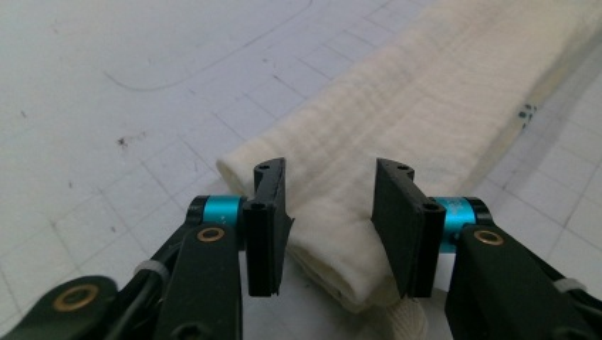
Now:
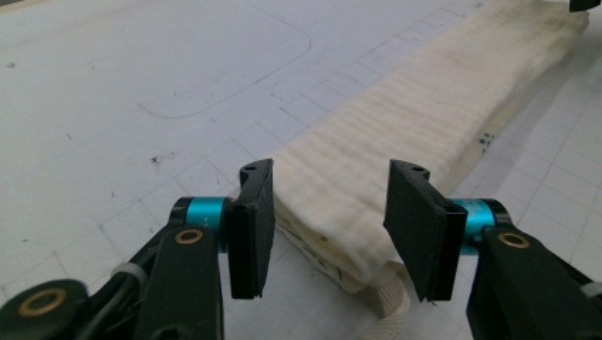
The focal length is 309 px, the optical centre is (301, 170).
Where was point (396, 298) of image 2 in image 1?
[411, 320]
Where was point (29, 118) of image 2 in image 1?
out of view
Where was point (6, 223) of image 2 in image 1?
out of view
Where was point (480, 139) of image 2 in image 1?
[520, 113]
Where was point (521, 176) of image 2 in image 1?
[571, 158]
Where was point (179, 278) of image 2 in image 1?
on the gripper
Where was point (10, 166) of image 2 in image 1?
out of view
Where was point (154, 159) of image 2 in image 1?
[121, 141]
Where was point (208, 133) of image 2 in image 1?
[186, 108]
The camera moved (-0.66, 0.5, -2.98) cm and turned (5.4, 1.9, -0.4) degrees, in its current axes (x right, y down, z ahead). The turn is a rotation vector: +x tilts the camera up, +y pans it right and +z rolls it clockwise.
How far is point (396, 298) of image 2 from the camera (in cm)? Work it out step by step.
Match in image 1: (411, 320)
Lens distortion: small
With the camera's turn undone = (411, 320) rotated by (-5.4, -1.9, 0.4) degrees = (404, 357)
Disparity in y = 357 - 298 = 59 px
Pixels from centre = 357 - 170 = 187 px
Depth = (focal length × move down - pixels from centre × move ahead) / disparity = (309 × 0.5 - 187 × (-2.98)) / 59 = (154.5 - (-557.26)) / 59 = 711.76 / 59 = 12.1 cm
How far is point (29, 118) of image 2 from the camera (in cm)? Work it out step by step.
Match in image 1: out of view, so can't triangulate
Depth by eye ≈ 18.6 cm
